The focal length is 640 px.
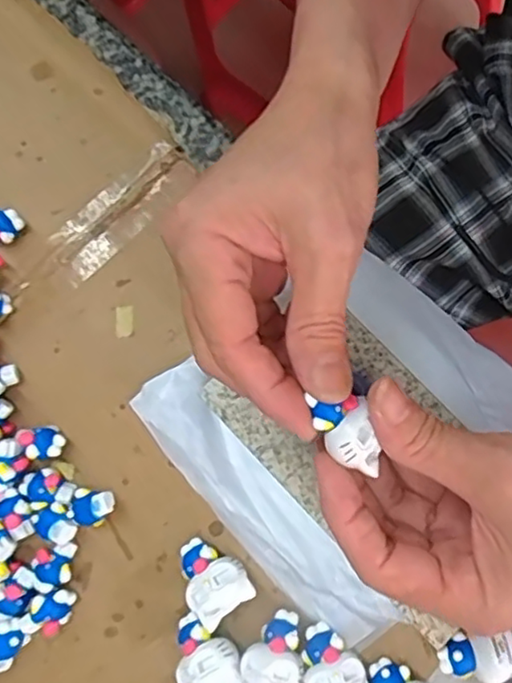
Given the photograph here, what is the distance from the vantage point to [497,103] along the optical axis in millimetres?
408

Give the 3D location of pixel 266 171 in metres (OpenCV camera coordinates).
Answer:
(0.006, -0.054, 0.208)

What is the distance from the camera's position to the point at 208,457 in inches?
11.64

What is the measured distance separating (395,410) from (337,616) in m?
0.11

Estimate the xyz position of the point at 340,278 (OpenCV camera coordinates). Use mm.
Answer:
(30, -21, 210)

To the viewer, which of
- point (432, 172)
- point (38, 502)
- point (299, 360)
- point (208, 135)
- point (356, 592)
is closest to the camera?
point (299, 360)

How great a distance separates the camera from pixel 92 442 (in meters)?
0.32

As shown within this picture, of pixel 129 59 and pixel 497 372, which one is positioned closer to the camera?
pixel 497 372

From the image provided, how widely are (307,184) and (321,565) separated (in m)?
0.17

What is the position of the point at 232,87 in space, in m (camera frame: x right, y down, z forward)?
(-0.026, -0.414, 1.072)

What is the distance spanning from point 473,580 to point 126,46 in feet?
1.03

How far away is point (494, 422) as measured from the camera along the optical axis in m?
0.28

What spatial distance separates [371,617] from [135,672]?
4.13 inches

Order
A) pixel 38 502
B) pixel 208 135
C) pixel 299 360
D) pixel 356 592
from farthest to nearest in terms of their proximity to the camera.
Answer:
pixel 208 135 → pixel 38 502 → pixel 356 592 → pixel 299 360

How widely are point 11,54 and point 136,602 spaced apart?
278mm

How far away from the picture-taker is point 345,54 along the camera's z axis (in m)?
0.23

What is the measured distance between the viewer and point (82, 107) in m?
0.35

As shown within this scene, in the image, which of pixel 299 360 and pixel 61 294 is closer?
pixel 299 360

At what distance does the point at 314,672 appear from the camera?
0.26 meters

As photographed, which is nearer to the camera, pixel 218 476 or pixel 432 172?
pixel 218 476

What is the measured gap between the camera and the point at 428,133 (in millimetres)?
436

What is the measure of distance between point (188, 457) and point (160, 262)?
97mm

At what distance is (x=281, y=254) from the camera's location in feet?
0.72
